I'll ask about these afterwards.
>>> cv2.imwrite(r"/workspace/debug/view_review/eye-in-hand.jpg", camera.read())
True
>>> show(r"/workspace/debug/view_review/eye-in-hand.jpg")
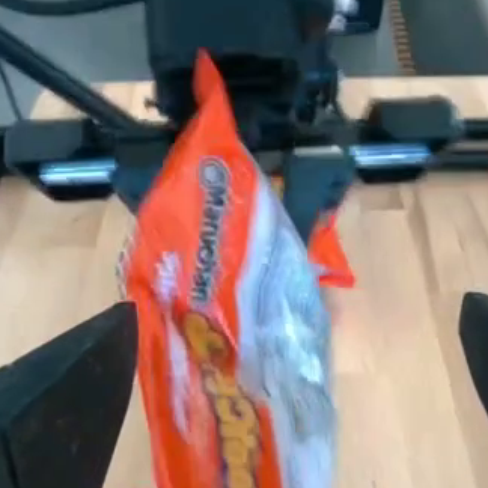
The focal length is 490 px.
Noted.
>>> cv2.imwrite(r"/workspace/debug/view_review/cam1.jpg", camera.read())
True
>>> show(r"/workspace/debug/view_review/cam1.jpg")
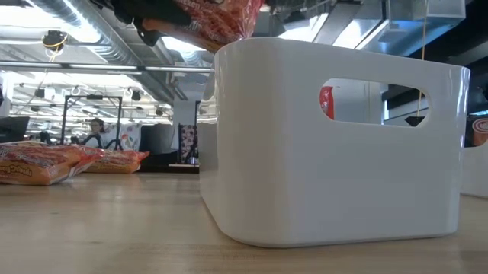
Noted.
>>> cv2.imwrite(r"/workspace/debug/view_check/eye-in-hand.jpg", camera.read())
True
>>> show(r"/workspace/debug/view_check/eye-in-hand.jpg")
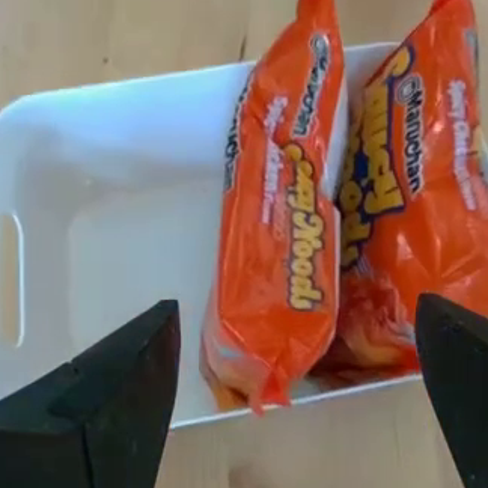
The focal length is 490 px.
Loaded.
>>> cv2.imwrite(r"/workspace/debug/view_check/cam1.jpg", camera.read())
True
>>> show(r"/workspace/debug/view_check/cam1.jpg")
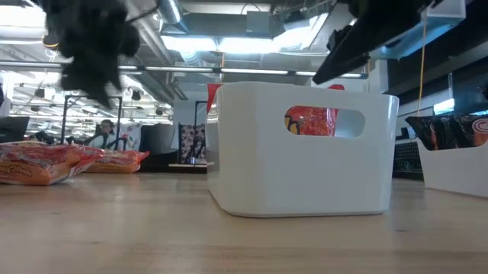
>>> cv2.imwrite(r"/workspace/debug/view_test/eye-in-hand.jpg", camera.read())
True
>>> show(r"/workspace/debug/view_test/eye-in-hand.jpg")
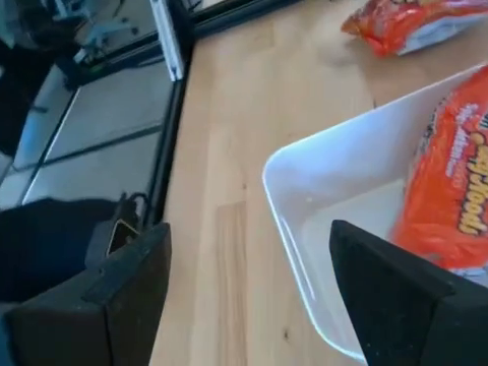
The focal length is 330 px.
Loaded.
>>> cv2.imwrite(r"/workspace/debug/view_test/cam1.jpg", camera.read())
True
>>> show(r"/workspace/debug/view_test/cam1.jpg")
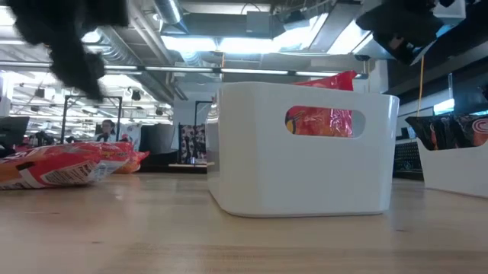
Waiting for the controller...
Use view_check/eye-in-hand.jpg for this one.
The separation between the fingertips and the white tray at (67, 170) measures 189 mm.
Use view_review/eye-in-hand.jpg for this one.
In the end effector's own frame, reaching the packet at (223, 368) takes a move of 16 mm to the left, 13 mm down and 4 mm forward.
